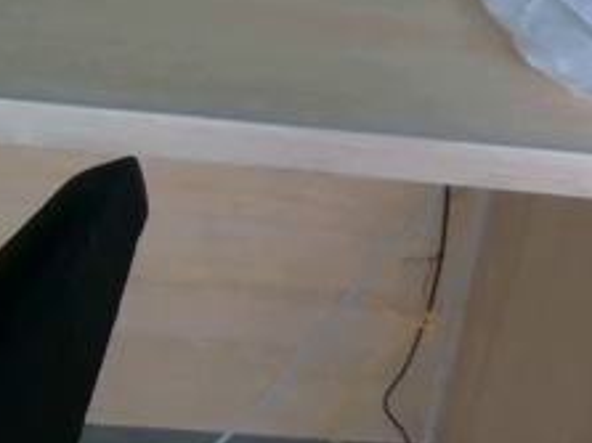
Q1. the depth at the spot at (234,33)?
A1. About 33.1 cm.

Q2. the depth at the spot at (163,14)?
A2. About 33.8 cm.

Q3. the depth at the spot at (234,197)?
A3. About 94.2 cm.

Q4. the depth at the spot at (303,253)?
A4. About 98.8 cm.

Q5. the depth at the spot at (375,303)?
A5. About 102.9 cm.

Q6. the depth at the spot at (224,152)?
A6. About 29.6 cm.

